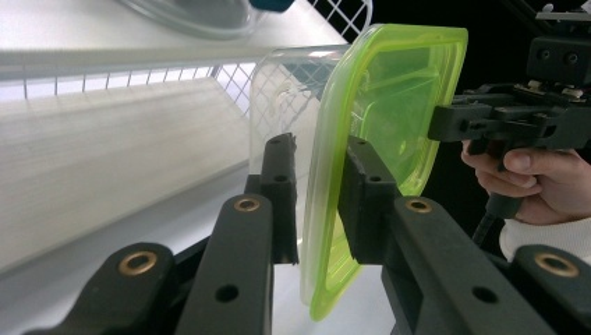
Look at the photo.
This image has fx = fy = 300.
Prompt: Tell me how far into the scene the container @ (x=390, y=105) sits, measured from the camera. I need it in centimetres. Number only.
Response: 17.9

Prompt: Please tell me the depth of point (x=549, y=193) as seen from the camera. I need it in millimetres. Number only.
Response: 251

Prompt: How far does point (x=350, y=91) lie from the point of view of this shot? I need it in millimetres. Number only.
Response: 93

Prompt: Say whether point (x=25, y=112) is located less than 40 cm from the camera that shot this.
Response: yes

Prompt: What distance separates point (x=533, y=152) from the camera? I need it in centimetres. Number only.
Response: 21.3

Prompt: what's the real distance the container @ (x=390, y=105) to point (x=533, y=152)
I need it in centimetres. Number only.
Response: 12.1

